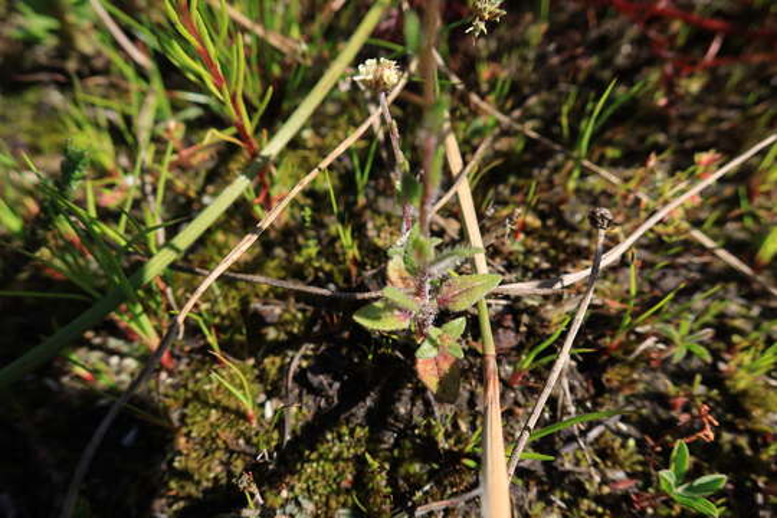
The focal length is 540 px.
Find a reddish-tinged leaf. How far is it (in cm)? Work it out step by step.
Location: (466, 289)
Opposite edges: (438, 302), (501, 276)
Span in the image = sqrt((501 - 438)^2 + (302 - 276)^2) = 68 px
Physical span ≈ 1.3 cm
Distance = focal length * physical span / span in the image = 540 * 1.3 / 68 = 10.3 cm
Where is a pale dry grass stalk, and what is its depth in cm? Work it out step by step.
Location: (569, 341)
Opposite edges: (511, 476), (609, 212)
Span in the image = sqrt((609 - 511)^2 + (476 - 212)^2) = 282 px
Physical span ≈ 5.6 cm
Distance = focal length * physical span / span in the image = 540 * 5.6 / 282 = 10.7 cm
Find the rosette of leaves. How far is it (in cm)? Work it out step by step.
Location: (425, 304)
Opposite edges: (416, 226), (439, 399)
Span in the image = sqrt((439 - 416)^2 + (399 - 226)^2) = 175 px
Physical span ≈ 3.3 cm
Distance = focal length * physical span / span in the image = 540 * 3.3 / 175 = 10.2 cm
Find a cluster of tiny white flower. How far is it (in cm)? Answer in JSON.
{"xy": [379, 74], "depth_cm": 9.8}
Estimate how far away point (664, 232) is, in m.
0.148
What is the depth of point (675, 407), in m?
0.125
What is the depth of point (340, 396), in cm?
12.4
